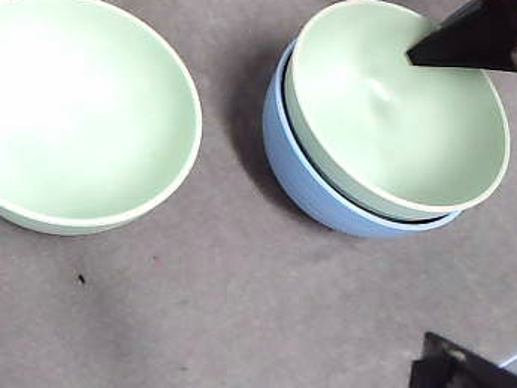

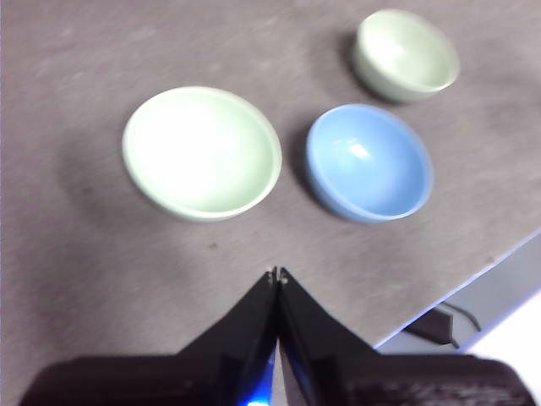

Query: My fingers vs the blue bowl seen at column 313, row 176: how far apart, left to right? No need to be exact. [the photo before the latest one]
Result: 7 centimetres to the right.
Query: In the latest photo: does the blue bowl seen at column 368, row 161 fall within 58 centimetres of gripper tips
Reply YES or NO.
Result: YES.
